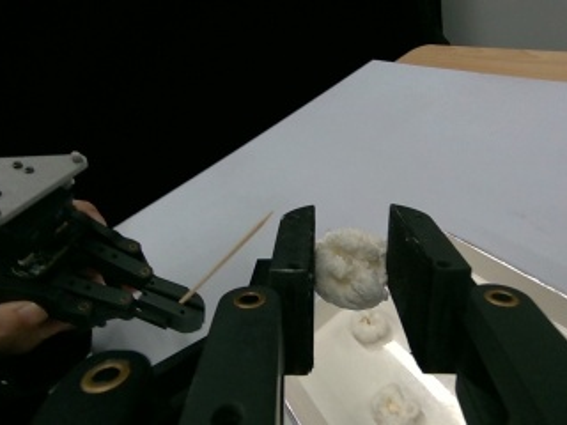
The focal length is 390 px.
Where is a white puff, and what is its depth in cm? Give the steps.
Location: (349, 250)
Opposite edges: (351, 229), (351, 309)
Size in the image = 309 - 229 = 80 px
Physical size ≈ 1.9 cm
Depth = focal length * physical size / size in the image = 390 * 1.9 / 80 = 9.3 cm
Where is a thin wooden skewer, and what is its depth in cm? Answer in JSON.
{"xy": [220, 262], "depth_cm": 34.5}
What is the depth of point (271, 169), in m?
0.47
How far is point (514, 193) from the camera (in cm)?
29.2
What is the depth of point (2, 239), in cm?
20.5
